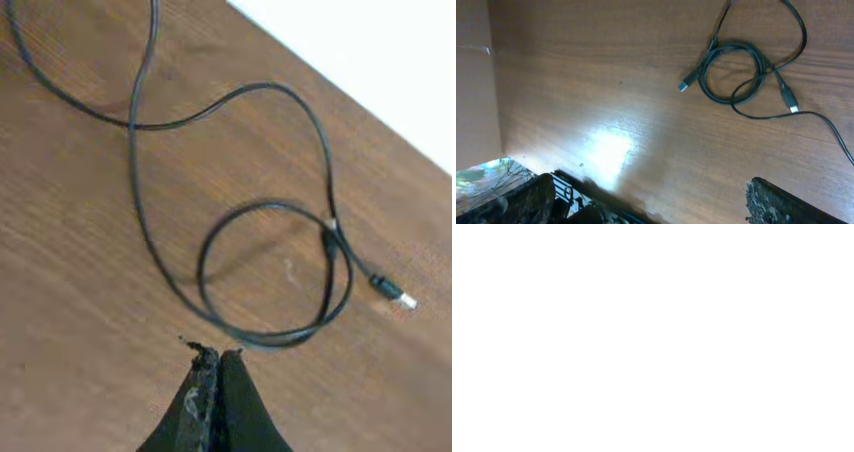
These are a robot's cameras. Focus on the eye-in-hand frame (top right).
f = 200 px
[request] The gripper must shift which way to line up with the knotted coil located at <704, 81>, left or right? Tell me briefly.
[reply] To grasp the knotted coil located at <704, 81>, the jaws have to slide right.
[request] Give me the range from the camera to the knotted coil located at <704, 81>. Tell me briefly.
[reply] The range from the camera to the knotted coil located at <704, 81> is 31.1 centimetres.
